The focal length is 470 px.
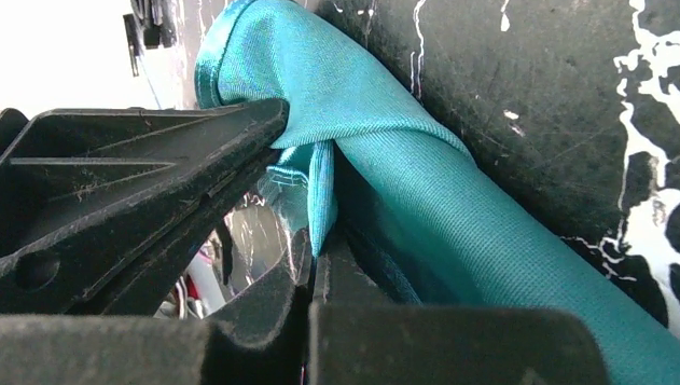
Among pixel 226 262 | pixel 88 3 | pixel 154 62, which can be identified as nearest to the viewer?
pixel 226 262

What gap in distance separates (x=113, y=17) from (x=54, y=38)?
7.4cm

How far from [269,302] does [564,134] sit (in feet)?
0.20

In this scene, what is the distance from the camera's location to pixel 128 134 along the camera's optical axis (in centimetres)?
14.9

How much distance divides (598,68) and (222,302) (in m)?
0.47

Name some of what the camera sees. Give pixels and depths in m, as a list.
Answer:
- napkin [447, 211]: 0.095 m

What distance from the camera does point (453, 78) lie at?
0.10 metres

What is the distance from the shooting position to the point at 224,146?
0.434 feet

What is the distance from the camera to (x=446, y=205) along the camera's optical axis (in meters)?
0.10

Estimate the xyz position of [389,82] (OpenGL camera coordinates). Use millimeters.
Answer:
(13, 28, -119)

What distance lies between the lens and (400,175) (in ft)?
0.34

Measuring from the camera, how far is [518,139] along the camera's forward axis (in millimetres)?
93

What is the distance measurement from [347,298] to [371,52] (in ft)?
0.24

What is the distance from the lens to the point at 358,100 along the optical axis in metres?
0.12

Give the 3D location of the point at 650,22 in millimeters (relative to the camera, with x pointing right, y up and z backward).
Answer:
(45, 25, -66)

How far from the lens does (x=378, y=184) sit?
0.11 meters

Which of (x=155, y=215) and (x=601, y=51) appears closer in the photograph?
(x=601, y=51)

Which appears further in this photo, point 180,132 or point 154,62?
point 154,62
